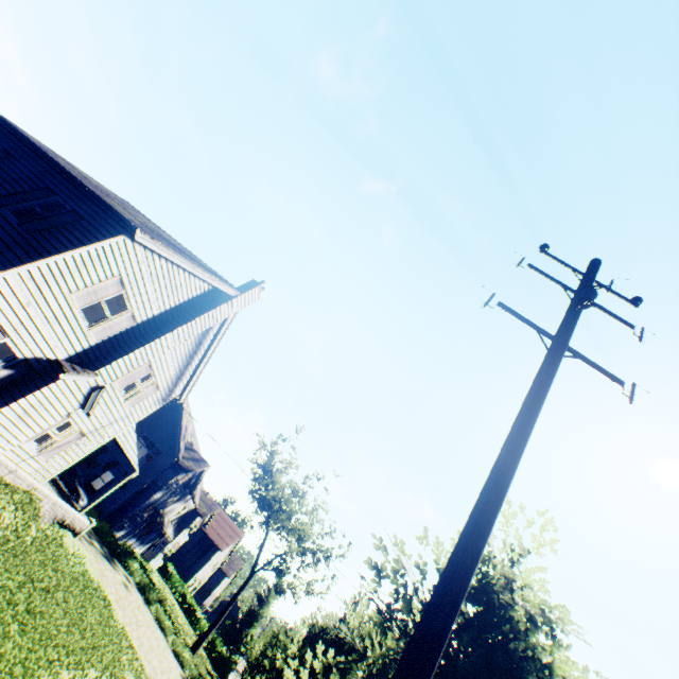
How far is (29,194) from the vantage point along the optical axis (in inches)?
452

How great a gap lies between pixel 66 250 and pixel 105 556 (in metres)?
22.1

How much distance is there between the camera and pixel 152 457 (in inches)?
1827

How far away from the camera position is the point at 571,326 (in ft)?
16.7

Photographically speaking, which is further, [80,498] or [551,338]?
[80,498]

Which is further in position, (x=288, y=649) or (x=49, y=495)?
(x=49, y=495)

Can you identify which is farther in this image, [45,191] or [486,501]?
[45,191]

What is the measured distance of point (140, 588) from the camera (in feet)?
84.1

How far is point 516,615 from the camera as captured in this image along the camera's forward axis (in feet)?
15.9

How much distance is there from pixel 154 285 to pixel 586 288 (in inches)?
540

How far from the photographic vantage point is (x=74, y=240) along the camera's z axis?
10.5 metres

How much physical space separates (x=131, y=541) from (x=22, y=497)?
25.4 m

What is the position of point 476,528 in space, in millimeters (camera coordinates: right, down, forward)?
(1163, 1603, 2873)

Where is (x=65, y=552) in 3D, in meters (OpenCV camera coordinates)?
(-12.95, 10.04, 16.03)

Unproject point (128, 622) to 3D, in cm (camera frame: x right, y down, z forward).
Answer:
(-1119, 1502, 1803)

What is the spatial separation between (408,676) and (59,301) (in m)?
13.1

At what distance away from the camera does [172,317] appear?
15016mm

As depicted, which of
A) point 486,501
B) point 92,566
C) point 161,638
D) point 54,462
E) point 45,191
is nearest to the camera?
point 486,501

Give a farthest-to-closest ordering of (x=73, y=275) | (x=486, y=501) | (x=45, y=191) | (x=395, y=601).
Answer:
(x=45, y=191)
(x=73, y=275)
(x=395, y=601)
(x=486, y=501)

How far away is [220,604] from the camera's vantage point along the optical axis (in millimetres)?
67875

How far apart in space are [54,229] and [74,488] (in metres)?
21.6

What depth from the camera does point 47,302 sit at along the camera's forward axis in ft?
34.5

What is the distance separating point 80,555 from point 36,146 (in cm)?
1911
